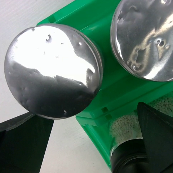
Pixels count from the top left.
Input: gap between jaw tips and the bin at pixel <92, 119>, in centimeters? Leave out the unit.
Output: 2.7
